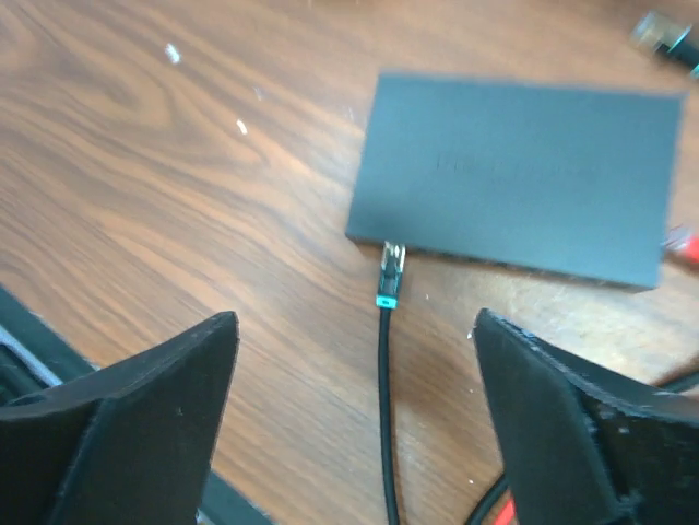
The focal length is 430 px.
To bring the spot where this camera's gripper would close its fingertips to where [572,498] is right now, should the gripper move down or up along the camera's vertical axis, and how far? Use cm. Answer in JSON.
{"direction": "down", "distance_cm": 2.6}

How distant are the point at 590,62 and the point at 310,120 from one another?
173 millimetres

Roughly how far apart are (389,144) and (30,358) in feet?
0.987

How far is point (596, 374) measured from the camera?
0.089 metres

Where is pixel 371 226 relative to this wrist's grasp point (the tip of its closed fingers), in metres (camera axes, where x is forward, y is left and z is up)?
(0.089, -0.009, 0.041)

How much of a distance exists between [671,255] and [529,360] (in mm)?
179

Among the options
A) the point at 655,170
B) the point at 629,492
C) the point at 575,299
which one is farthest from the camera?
the point at 575,299

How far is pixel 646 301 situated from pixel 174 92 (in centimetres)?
33.4

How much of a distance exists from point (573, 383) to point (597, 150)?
177 millimetres

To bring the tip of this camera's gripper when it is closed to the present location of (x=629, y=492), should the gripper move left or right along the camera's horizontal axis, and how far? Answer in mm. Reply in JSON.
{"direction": "right", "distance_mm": 43}

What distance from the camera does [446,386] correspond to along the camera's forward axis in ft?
0.793

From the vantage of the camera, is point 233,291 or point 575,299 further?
point 233,291

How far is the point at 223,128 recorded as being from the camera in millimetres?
298

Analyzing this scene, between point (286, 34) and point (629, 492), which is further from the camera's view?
point (286, 34)

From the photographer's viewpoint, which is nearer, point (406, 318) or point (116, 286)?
point (406, 318)

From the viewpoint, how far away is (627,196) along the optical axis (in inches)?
8.33

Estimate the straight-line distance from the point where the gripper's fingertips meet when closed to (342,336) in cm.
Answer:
11.2

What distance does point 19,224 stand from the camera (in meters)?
0.327

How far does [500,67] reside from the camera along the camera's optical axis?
260 mm

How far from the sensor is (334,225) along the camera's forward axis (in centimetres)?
27.0

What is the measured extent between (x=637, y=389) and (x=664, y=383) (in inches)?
6.97

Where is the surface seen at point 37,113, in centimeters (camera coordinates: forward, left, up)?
(33.9, 25.6, 12.4)

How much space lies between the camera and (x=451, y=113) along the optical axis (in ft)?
0.780

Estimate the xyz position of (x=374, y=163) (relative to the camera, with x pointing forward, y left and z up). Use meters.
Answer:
(0.243, -0.009, 0.060)

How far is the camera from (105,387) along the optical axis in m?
0.082

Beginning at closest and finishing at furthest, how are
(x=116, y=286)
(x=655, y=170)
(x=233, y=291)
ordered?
(x=655, y=170) < (x=233, y=291) < (x=116, y=286)

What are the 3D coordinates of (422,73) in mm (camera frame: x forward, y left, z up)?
(271, -41, 124)
